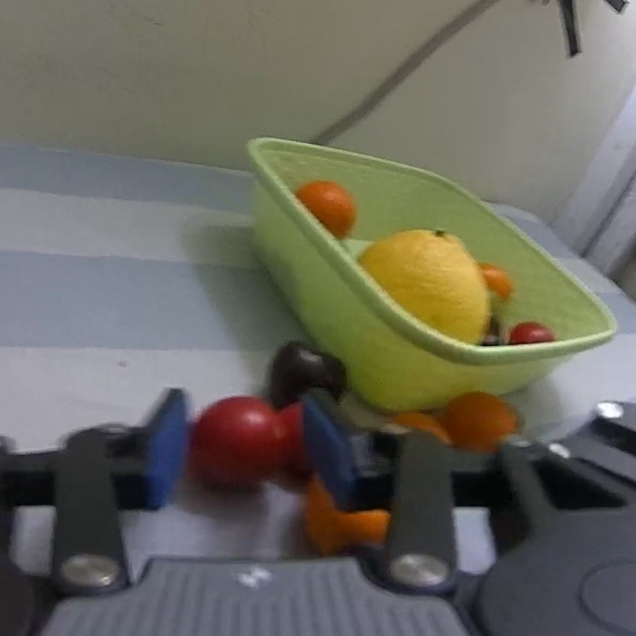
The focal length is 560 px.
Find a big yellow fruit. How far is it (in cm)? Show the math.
Pixel: (426, 271)
Opposite edges: (393, 235), (484, 326)
Span in the image = sqrt((484 - 393)^2 + (326 - 235)^2) = 129 px
Physical span: about 5.5 cm
Distance from the camera = focal length * physical span / span in the image = 560 * 5.5 / 129 = 23.9 cm
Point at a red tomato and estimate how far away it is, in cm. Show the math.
Pixel: (239, 437)
Opposite edges: (237, 396), (237, 488)
Span in the image = 488 - 396 = 92 px
Physical span: about 2.8 cm
Distance from the camera = focal length * physical span / span in the image = 560 * 2.8 / 92 = 17.0 cm
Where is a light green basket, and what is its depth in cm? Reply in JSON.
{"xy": [405, 366], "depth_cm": 19.7}
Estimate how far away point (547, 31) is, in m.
0.441
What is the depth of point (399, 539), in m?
0.066
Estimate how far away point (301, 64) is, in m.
0.376
